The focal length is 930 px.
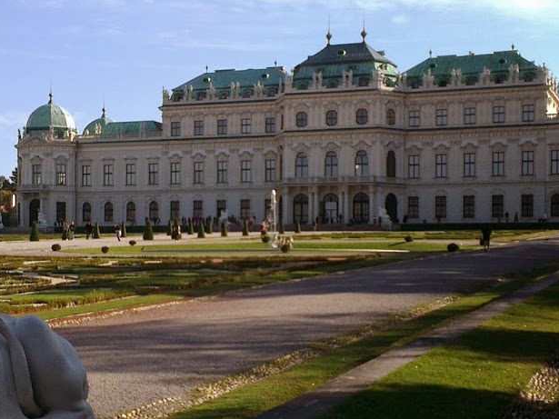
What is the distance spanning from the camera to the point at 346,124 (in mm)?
81041

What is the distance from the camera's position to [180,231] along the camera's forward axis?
197 feet

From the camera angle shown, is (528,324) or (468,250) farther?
(468,250)

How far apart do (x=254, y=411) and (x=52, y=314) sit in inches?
288

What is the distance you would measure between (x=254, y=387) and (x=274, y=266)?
18.1 meters

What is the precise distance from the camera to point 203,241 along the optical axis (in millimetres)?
50126

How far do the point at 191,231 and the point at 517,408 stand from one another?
2211 inches

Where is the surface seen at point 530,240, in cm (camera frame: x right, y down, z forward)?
(1227, 157, 4677)

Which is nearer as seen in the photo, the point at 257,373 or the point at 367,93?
the point at 257,373

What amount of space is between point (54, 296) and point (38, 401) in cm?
1326

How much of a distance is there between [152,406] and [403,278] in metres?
14.9

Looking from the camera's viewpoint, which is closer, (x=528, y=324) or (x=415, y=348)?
(x=415, y=348)

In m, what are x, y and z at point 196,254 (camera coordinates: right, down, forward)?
(-2.98, 1.63, 33.08)

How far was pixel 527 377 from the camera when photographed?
29.1 feet

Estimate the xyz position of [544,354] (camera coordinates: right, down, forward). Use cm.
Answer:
(292, 161, 1046)

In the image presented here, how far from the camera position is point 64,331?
12.4 metres

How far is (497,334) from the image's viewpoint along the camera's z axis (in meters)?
11.4

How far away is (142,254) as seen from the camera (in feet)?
109

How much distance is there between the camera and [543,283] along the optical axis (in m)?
19.6

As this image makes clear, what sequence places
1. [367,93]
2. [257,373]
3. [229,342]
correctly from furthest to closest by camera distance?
[367,93], [229,342], [257,373]

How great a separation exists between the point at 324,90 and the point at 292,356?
7147cm

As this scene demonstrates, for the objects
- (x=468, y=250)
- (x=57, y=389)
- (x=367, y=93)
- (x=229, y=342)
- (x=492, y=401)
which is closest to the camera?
(x=57, y=389)

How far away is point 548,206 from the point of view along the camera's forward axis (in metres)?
79.8
